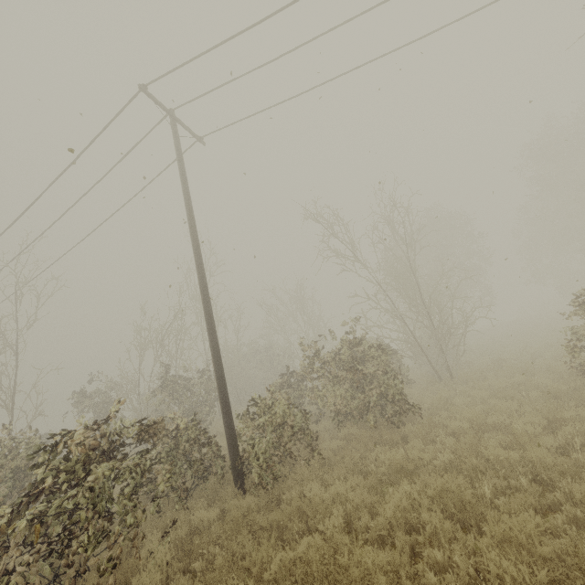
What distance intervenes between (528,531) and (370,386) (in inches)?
255

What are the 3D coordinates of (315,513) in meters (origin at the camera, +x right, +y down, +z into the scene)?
(0.44, 4.20, 5.56)

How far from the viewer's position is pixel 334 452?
8.93m

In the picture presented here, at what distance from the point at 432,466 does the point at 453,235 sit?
2991 cm

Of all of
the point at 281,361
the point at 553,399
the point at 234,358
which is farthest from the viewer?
the point at 281,361

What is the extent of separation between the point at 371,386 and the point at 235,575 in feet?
20.6

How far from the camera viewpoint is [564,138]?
2491 cm

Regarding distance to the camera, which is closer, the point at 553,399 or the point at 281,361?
the point at 553,399

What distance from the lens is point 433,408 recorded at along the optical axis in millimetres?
10930

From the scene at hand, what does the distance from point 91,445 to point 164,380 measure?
1058 cm

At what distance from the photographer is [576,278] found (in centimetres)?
3309

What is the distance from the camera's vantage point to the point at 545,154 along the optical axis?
25.2 meters

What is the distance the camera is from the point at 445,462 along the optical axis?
20.9ft

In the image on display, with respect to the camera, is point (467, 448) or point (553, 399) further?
point (553, 399)

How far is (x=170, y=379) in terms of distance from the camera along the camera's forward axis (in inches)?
592

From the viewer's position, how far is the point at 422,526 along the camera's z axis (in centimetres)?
475

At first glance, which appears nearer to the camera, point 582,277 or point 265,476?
point 265,476

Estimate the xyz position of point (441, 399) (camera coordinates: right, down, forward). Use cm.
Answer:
(545, 392, 1066)

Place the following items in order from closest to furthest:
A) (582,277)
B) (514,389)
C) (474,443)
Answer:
(474,443), (514,389), (582,277)

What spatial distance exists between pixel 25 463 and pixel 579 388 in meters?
15.9

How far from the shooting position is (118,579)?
4645 mm
